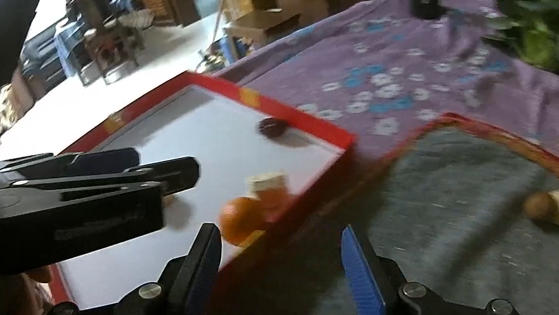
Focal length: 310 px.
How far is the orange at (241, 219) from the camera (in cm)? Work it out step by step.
Physical span ≈ 2.6 cm
Endpoints: (229, 200), (250, 233)
Apparent span = √((250 − 229)² + (233 − 200)²) = 39 px
Depth = focal length × physical span ÷ apparent span = 310 × 2.6 ÷ 39 = 20.7 cm
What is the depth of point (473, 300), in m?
0.142
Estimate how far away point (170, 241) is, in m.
0.215
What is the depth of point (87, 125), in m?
2.161
